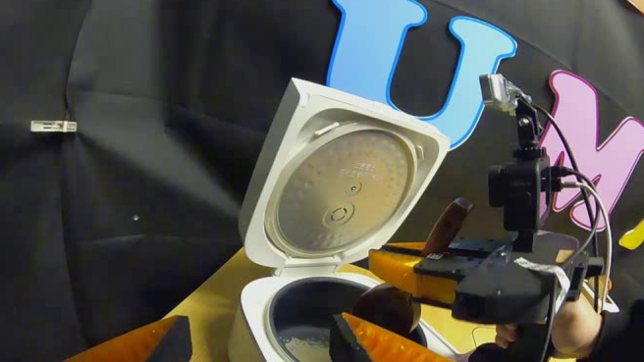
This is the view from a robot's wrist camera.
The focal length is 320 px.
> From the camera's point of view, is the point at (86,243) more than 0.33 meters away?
yes
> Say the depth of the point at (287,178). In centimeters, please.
That's 30.9 centimeters.
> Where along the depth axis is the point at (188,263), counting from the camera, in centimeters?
Somewhere near 72.7 centimeters.
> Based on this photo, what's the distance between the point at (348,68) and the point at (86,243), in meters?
They're about 0.682 meters apart.
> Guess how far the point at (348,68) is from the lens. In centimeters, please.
Depth: 52.2 centimeters.
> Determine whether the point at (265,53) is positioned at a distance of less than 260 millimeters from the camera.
no
